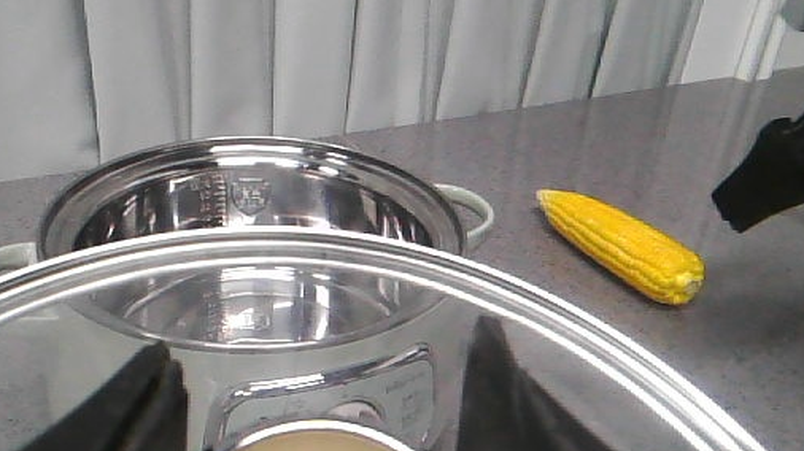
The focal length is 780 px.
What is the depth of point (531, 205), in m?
0.780
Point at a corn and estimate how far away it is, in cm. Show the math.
Location: (620, 246)
Opposite edges: (601, 268), (633, 216)
Size in the image = √((633 - 601)² + (268 - 216)²) = 61 px
Actual size ≈ 5.1 cm
Distance from the camera = focal length × actual size / size in the image = 780 × 5.1 / 61 = 65.2 cm
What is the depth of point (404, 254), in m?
0.189
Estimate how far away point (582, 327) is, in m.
0.171
